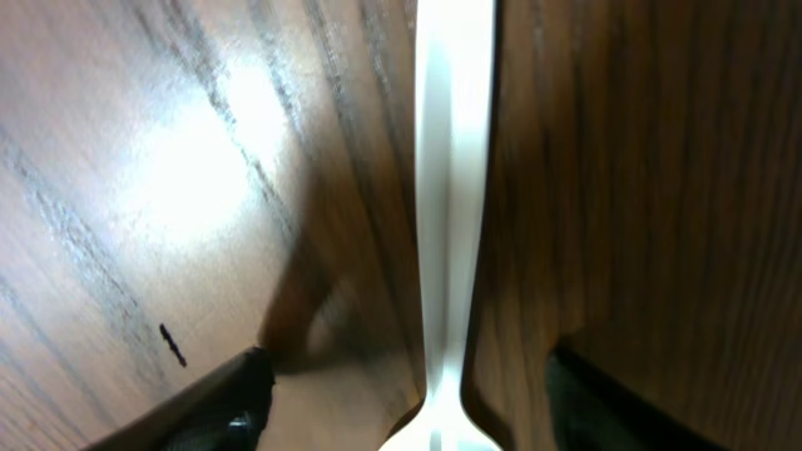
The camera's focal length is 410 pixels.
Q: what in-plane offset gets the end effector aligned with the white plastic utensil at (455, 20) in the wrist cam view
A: 0.009 metres to the right; 0.073 metres up.
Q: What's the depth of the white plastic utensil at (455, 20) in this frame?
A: 0.061 metres.
